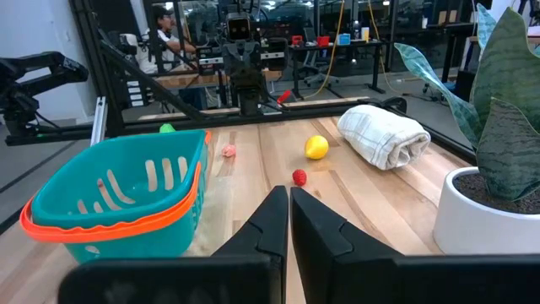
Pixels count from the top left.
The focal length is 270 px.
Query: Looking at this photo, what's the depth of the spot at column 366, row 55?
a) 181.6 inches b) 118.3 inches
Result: a
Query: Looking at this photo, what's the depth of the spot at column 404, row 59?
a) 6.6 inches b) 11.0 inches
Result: b
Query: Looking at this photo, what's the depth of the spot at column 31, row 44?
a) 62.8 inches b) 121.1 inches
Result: b
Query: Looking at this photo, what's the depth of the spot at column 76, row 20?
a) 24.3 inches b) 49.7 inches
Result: a
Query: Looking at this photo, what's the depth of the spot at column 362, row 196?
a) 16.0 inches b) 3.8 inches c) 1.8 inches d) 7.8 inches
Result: a
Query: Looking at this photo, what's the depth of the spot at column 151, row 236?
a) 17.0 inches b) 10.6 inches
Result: b
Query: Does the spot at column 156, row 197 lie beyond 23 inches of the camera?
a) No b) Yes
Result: a
